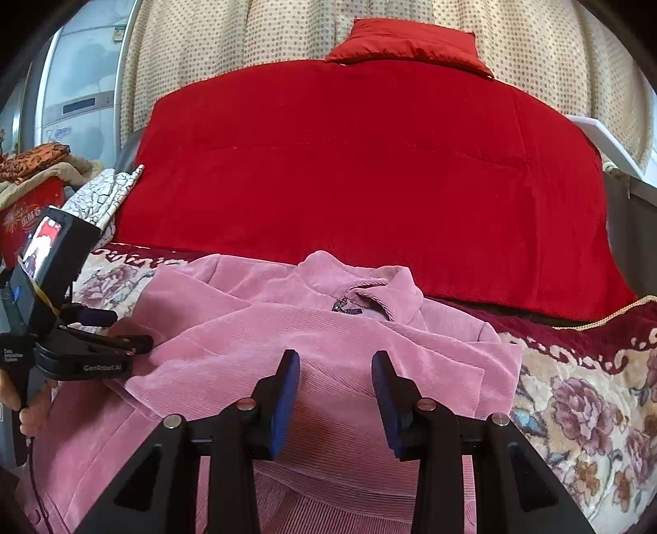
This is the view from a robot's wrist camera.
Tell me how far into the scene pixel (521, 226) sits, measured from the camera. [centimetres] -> 33.5 centimetres.
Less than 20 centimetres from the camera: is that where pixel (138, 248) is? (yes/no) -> No.
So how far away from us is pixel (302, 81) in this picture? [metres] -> 0.428 metres.
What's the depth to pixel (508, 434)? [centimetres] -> 5.6 centimetres.
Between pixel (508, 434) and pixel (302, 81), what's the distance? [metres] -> 0.655 metres.
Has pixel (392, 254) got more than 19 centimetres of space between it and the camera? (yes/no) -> Yes.
